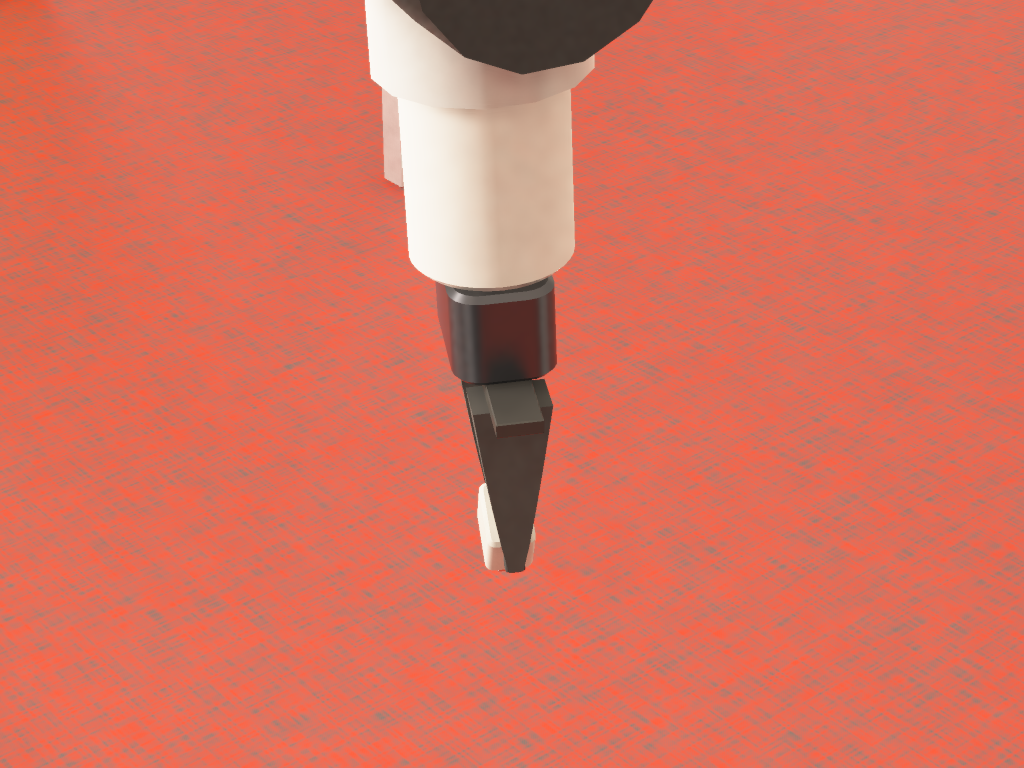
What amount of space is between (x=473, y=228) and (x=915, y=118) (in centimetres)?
284.1

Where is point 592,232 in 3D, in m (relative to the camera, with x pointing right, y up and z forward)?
(0.117, 0.220, 3.142)

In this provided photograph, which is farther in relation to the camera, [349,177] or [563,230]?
[349,177]

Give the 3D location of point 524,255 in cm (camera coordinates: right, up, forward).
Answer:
(0.4, 4.6, 77.7)

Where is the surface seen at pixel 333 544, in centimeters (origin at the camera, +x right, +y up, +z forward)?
(-20.3, -18.2, 245.2)

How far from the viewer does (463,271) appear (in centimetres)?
77.9

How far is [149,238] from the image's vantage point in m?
3.120

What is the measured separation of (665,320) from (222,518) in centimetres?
72.3

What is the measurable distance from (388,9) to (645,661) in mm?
1604

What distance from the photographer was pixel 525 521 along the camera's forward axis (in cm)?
83.5

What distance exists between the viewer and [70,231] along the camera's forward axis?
10.299ft

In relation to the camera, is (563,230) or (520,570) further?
(520,570)

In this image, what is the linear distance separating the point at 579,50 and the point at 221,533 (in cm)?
181.1

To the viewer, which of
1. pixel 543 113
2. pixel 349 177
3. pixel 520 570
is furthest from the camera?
pixel 349 177

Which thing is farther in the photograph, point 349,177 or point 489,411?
point 349,177

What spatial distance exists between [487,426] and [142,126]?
9.065 ft

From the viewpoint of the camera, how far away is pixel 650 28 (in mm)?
3848

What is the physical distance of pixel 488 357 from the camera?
0.793 metres

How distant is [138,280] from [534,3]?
7.765ft

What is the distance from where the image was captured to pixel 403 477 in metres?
2.573

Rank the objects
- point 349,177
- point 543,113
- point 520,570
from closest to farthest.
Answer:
1. point 543,113
2. point 520,570
3. point 349,177

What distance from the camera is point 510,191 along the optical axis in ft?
2.500

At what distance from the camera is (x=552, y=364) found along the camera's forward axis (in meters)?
0.804
